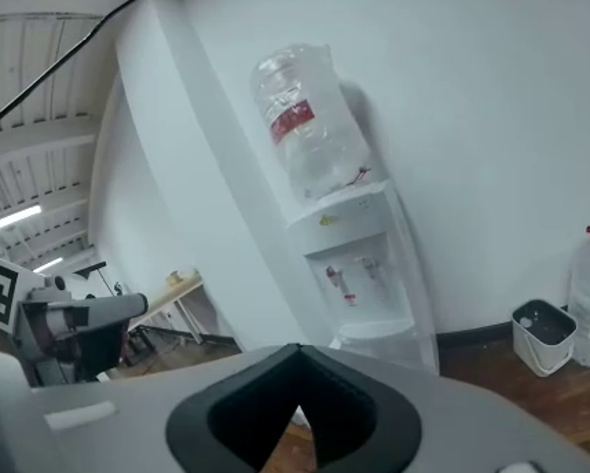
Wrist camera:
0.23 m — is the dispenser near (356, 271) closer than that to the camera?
Nope
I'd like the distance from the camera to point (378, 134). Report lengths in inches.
Approximately 25.7 in
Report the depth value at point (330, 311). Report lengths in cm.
Approximately 63.7 cm
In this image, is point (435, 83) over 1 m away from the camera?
Nope
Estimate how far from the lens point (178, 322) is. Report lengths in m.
Approximately 2.288 m
